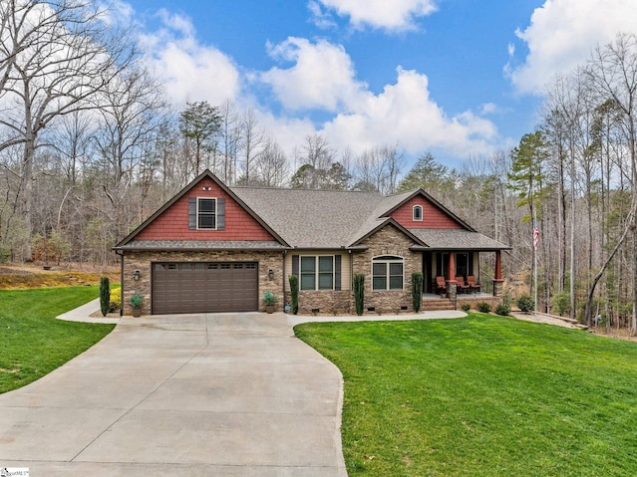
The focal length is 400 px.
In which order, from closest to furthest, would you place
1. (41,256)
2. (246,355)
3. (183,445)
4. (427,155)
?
(183,445), (246,355), (41,256), (427,155)

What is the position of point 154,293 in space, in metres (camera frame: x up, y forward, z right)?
(-2.19, 15.94, -6.56)

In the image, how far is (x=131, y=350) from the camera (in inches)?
409

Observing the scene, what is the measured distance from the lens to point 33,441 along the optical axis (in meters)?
4.90

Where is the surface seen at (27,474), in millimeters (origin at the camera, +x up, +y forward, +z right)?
(-2455, 4156, -3024)

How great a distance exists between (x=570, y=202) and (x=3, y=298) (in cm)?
3306

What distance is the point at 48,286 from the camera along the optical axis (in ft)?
70.5

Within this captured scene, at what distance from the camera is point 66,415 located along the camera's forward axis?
5.77 metres

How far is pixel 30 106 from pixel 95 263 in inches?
519

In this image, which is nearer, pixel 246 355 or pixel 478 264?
pixel 246 355

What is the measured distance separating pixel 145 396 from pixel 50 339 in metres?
6.38

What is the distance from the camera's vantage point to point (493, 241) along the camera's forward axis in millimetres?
20146

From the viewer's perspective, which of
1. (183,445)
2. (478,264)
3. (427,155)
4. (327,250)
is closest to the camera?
(183,445)

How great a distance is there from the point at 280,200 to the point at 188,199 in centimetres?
579

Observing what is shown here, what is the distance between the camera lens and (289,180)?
3885 centimetres

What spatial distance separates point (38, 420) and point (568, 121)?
28.8 meters

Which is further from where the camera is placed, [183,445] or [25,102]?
[25,102]

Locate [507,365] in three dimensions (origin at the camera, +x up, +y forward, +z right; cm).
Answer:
(-297, 930, 441)

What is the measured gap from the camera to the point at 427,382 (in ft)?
25.1

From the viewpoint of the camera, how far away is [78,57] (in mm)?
19357

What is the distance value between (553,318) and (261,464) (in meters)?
18.5

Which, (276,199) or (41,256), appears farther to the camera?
(41,256)

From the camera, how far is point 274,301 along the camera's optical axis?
1660 cm
